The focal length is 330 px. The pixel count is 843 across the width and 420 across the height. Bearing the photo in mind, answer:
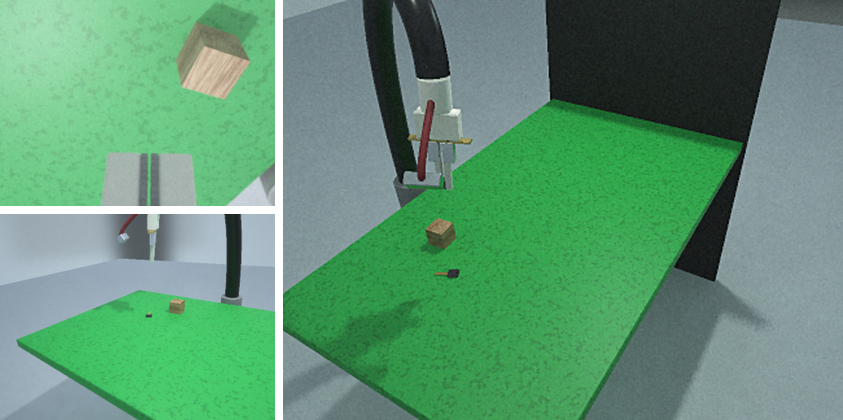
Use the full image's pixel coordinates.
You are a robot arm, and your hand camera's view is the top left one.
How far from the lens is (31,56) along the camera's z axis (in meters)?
0.344

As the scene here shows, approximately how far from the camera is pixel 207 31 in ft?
1.030

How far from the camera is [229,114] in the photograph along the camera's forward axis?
15.88 inches

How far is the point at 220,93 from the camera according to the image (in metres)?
0.321

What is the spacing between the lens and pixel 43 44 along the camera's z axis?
0.335m

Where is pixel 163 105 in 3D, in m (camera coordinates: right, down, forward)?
(0.031, 0.003, 0.392)

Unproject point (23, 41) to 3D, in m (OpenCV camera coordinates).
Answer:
(-0.115, -0.063, 0.332)

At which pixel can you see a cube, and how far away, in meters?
[211, 61], 0.296 meters

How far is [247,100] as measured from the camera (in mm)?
390

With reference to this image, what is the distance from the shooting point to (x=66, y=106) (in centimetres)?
39.0

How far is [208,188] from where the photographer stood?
19.71 inches
